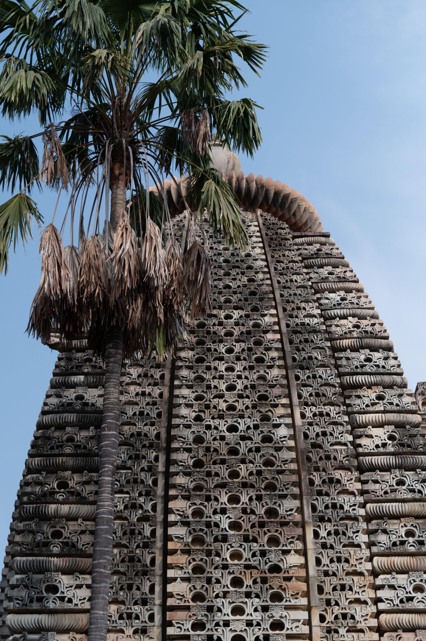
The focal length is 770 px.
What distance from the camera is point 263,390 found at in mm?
12742

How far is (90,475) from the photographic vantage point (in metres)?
11.9

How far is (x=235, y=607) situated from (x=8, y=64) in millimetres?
7819

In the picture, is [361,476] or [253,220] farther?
[253,220]

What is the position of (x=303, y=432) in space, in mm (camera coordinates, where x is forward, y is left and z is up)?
(12430, -1449, -1796)

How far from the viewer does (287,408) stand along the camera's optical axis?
12.6 m

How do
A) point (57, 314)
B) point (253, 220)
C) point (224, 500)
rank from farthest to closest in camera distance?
point (253, 220) > point (224, 500) > point (57, 314)

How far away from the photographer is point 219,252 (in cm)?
1519

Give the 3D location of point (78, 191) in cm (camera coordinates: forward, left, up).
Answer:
(1017, 176, 169)

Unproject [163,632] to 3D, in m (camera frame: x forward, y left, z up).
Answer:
(10.62, 0.68, -4.28)

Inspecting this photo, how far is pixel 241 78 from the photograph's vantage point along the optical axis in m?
10.9

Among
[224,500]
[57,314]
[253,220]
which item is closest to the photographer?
[57,314]

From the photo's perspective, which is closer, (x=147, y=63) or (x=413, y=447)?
(x=147, y=63)

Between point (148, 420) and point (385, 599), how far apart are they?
4.47m

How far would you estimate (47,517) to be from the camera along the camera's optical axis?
37.7 ft

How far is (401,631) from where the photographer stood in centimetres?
1066

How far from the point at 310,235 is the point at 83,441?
22.8 ft

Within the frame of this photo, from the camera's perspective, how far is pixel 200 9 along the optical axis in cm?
1077

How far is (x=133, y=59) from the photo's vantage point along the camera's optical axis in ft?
33.7

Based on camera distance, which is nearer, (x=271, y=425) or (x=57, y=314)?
(x=57, y=314)

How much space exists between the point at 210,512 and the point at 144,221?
4.35 m

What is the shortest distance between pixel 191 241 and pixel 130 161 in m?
1.34

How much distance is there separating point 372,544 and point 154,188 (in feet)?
29.3
